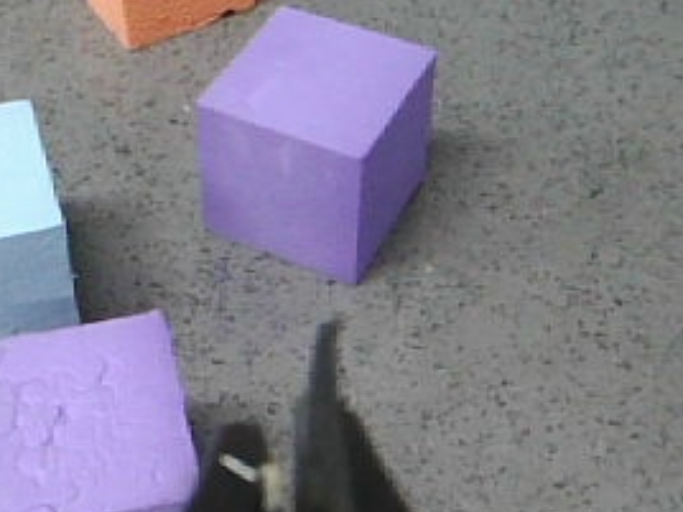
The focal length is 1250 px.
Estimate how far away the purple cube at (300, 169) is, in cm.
42.7
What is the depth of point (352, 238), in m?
0.405
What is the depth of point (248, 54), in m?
0.418
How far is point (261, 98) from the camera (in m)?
0.402
